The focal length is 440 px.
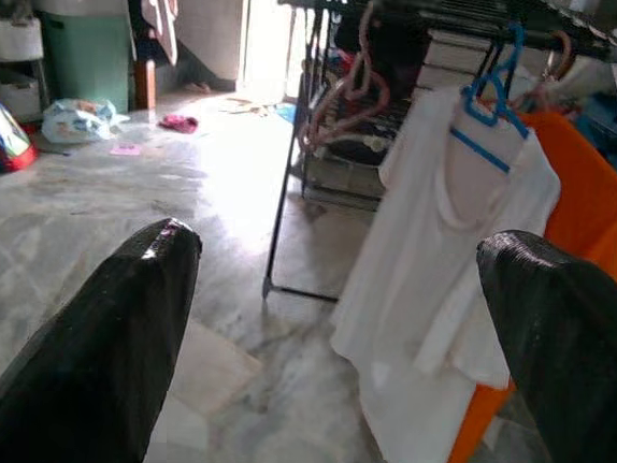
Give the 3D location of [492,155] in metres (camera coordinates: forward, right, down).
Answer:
(0.652, 0.274, -0.113)

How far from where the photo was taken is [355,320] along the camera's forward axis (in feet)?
3.04

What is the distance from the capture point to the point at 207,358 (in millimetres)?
1076

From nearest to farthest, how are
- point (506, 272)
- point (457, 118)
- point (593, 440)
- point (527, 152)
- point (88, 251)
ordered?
1. point (593, 440)
2. point (506, 272)
3. point (527, 152)
4. point (457, 118)
5. point (88, 251)

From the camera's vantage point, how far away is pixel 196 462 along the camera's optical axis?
33.97 inches

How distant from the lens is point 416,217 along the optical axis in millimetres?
791

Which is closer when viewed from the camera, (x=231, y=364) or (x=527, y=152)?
(x=527, y=152)

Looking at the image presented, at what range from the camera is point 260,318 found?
122.3 cm

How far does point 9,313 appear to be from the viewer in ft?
3.59

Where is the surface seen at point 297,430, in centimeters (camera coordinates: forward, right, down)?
(95.0, -2.5, 43.3)

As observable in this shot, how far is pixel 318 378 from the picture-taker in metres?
1.07

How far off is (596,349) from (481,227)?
0.64 m

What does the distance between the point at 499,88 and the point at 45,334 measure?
2.175 ft

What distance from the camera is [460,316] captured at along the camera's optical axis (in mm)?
690

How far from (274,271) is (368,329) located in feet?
1.82

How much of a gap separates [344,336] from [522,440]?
1.635 feet

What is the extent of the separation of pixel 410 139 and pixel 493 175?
0.562 ft

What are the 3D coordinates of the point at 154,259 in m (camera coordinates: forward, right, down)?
(0.078, -0.028, 0.005)

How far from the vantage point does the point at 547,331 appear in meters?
0.07

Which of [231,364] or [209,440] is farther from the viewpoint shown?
[231,364]

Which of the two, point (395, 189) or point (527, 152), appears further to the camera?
point (395, 189)

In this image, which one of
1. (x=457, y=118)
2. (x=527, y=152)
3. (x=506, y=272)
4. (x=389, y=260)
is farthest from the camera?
(x=389, y=260)

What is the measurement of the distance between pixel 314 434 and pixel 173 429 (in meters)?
0.30
